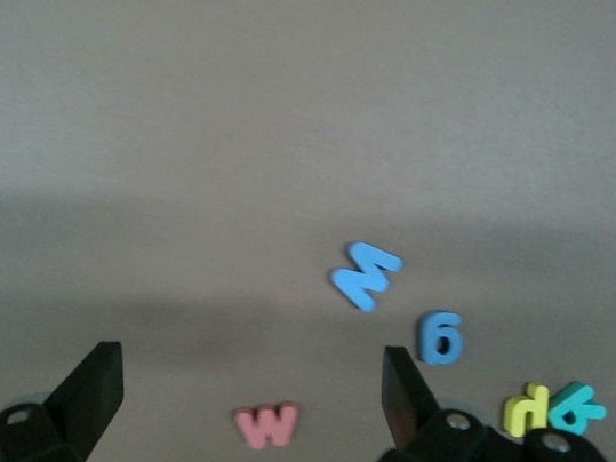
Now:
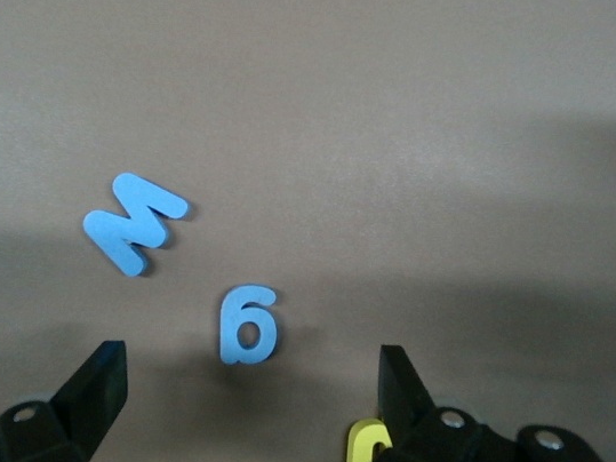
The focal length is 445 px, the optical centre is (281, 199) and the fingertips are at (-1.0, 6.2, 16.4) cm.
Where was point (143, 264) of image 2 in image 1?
[373, 303]
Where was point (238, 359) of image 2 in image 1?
[438, 361]
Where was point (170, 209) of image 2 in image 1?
[390, 265]
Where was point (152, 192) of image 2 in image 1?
[377, 254]
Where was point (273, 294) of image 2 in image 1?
[459, 318]
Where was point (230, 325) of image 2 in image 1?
[430, 339]
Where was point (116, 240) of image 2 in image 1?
[355, 288]
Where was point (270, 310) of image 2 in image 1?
[457, 329]
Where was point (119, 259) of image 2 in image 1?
[357, 300]
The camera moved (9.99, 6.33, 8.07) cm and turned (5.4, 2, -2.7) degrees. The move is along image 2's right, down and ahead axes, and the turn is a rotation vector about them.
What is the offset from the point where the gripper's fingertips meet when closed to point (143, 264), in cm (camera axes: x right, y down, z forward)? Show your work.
Same point in image 1: (373, 303)
Lens distortion: small
With the camera's turn undone = (373, 303) rotated by (-5.4, -2, 2.7) degrees = (353, 352)
Shift in x = 353 - 143 = 210 px
Pixels from centre = 353 - 281 = 72 px
Depth = (focal length · move right - pixels from centre · move ahead) / shift = (445 · 9.99 - 72 · 8.07) / 210 = (4445.55 - 581.04) / 210 = 3864.51 / 210 = 18.4 cm
Right of the camera = (x - centre x) · depth / focal length = (143 - 281) · 18.4 / 445 = -5.7 cm
Down from the camera = (y - centre y) · depth / focal length = (264 - 199) · 18.4 / 445 = 2.7 cm
Offset = (right, down, depth) - fingertips = (-5.7, 2.7, 18.4) - (-1.0, 6.2, 16.4) = (-4.7, -3.5, 2.0) cm
Is that point where the fingertips would close? no
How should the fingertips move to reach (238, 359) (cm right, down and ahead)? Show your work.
Same point in image 1: (438, 361)
Lens distortion: small
With the camera's turn undone = (438, 361) rotated by (-5.4, -2, 2.7) degrees = (418, 415)
Shift in x = 418 - 238 = 180 px
Pixels from centre = 418 - 281 = 137 px
Depth = (focal length · move right - pixels from centre · move ahead) / shift = (445 · 9.99 - 137 · 8.07) / 180 = (4445.55 - 1105.59) / 180 = 3339.96 / 180 = 18.6 cm
Right of the camera = (x - centre x) · depth / focal length = (238 - 281) · 18.6 / 445 = -1.8 cm
Down from the camera = (y - centre y) · depth / focal length = (359 - 199) · 18.6 / 445 = 6.7 cm
Offset = (right, down, depth) - fingertips = (-1.8, 6.7, 18.6) - (-1.0, 6.2, 16.4) = (-0.8, 0.5, 2.2) cm
Is that point where the fingertips would close? no
